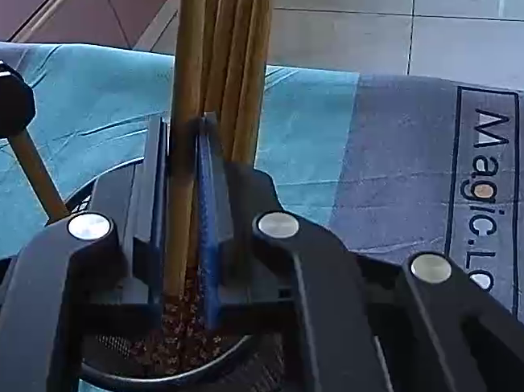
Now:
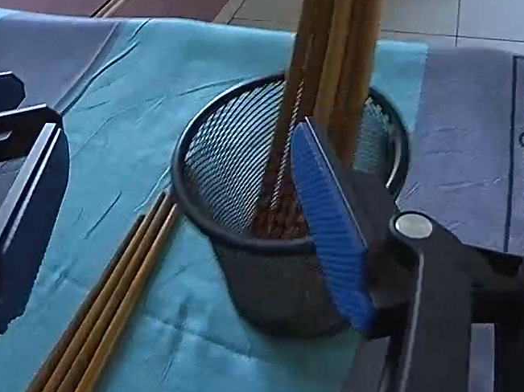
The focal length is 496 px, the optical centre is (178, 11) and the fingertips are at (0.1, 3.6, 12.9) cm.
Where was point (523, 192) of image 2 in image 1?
[462, 255]
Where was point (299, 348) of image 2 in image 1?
out of view
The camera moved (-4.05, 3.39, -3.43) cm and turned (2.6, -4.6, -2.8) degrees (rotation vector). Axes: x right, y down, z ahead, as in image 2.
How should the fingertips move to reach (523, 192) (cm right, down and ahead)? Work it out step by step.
In image 1: (462, 255)
Lens distortion: too large to triangulate
Depth ≈ 20.2 cm
Right of the camera ≈ 18.3 cm
Down from the camera ≈ 9.6 cm
Offset = (right, down, depth) - fingertips = (18.3, 9.6, 20.2) - (0.1, 3.6, 12.9) = (18.2, 6.0, 7.3) cm
Is that point where the fingertips would close? no
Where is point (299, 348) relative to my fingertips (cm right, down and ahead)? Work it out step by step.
In image 1: out of view, so can't triangulate
Depth ≈ 18.1 cm
Right of the camera ≈ 5.5 cm
Down from the camera ≈ 15.3 cm
Offset = (right, down, depth) - fingertips = (5.5, 15.3, 18.1) - (0.1, 3.6, 12.9) = (5.4, 11.7, 5.2) cm
Is that point where the fingertips would close? no
